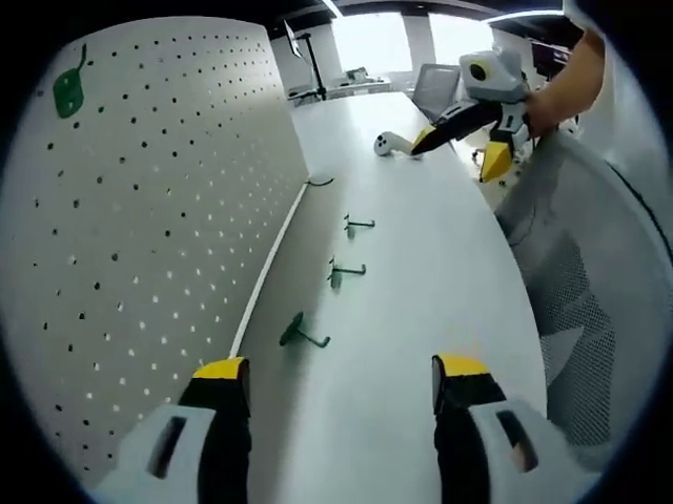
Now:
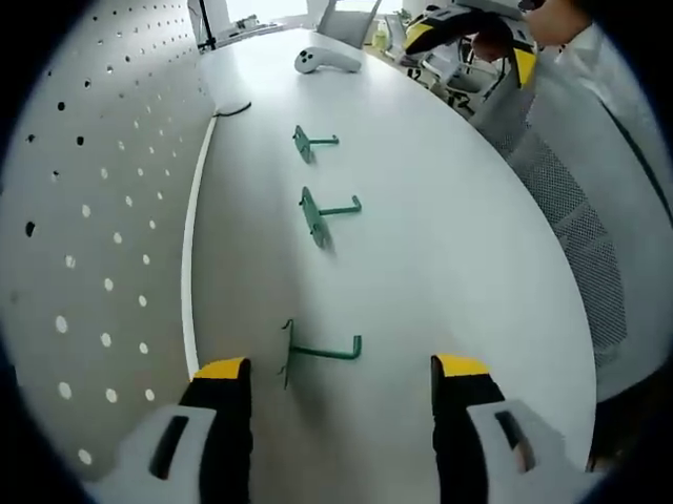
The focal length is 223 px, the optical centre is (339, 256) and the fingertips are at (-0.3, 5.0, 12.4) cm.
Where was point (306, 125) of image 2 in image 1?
[361, 208]
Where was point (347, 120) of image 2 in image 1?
[394, 207]
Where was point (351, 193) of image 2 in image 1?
[363, 262]
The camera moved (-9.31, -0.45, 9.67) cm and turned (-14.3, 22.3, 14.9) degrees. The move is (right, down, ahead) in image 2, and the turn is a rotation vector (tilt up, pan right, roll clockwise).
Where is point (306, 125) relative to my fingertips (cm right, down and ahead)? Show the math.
In image 1: (361, 208)
Lens distortion: too large to triangulate
Estimated depth ≈ 22.0 cm
Right of the camera ≈ -3.7 cm
Down from the camera ≈ -14.9 cm
From the fingertips = (right, down, depth) - fingertips = (-3.7, -14.9, 22.0) - (-0.3, 5.0, 12.4) = (-3.4, -19.9, 9.6) cm
Between the fingers? no
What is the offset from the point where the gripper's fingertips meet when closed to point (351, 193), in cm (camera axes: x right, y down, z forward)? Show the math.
In image 1: (363, 262)
Lens distortion: small
Corrected for the turn = (363, 262) rotated by (14.3, -22.3, -14.9) degrees = (267, 210)
Disparity in x = 267 - 351 = -84 px
Pixels from centre = 267 - 339 = -72 px
Depth = (focal length × move right - pixels from centre × move ahead) / disparity = (223 × (-9.31) - (-72) × 9.67) / (-84) = (-2076.13 - (-696.24)) / (-84) = -1379.89 / (-84) = 16.4 cm
Right of the camera ≈ 0.9 cm
Down from the camera ≈ -4.8 cm
From the fingertips = (right, down, depth) - fingertips = (0.9, -4.8, 16.4) - (-0.3, 5.0, 12.4) = (1.2, -9.8, 4.0) cm
Between the fingers? no
